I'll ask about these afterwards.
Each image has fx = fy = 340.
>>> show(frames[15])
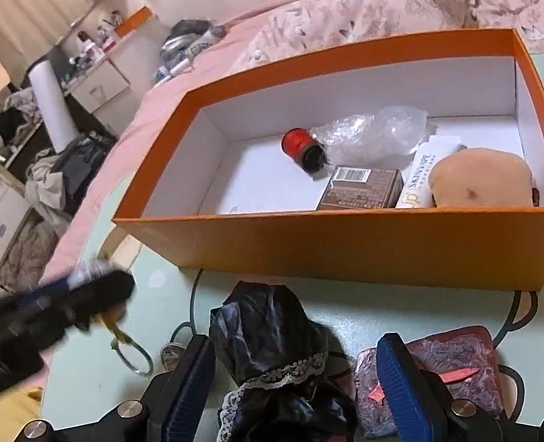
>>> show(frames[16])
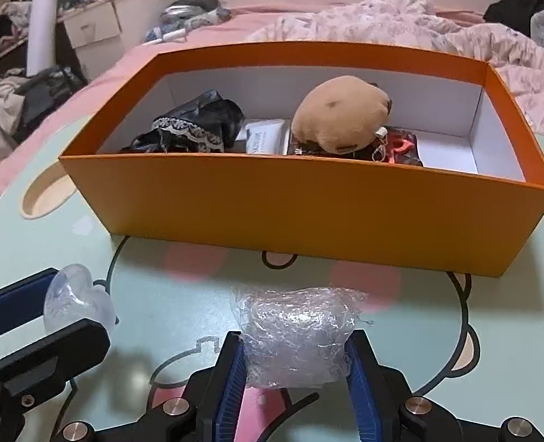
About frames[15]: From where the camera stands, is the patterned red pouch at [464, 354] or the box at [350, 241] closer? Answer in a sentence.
Of the patterned red pouch at [464, 354] and the box at [350, 241], nearest the camera position is the patterned red pouch.
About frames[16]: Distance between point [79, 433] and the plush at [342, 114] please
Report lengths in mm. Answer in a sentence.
The Euclidean distance from point [79, 433] to the plush at [342, 114] measures 174 mm.
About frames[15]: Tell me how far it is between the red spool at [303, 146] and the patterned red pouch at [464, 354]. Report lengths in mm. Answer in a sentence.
The straight-line distance between the red spool at [303, 146] and the patterned red pouch at [464, 354] is 162 mm.
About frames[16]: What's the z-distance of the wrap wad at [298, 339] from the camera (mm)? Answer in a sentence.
The estimated depth of the wrap wad at [298, 339] from the camera is 99 mm.
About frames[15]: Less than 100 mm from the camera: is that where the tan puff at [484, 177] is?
No
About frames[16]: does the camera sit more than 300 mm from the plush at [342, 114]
No
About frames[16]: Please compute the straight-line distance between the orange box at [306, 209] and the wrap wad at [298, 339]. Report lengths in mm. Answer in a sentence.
The straight-line distance between the orange box at [306, 209] and the wrap wad at [298, 339] is 63 mm.
